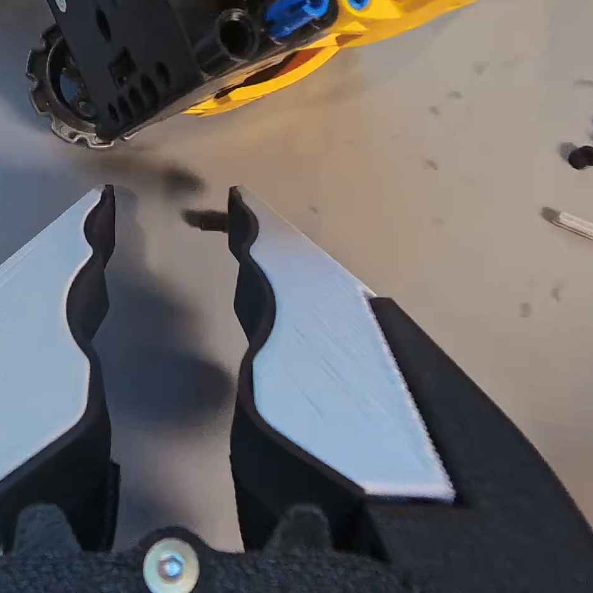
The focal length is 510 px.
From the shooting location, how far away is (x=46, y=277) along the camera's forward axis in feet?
0.294

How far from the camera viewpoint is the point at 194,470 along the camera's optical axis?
0.502 feet

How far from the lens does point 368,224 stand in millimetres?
173

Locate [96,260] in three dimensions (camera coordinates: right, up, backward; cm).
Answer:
(-4.1, 0.7, -9.6)

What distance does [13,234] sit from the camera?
14.3 centimetres

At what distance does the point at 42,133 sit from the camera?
0.148m

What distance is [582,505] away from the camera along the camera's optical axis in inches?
7.16

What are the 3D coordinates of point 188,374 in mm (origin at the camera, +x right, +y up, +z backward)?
(-35, -24, -155)

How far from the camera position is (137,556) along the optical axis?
5.4 centimetres

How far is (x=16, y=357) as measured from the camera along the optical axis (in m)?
0.074

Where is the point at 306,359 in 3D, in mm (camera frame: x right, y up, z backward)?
(0, -10, -85)

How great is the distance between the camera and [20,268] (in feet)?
0.296
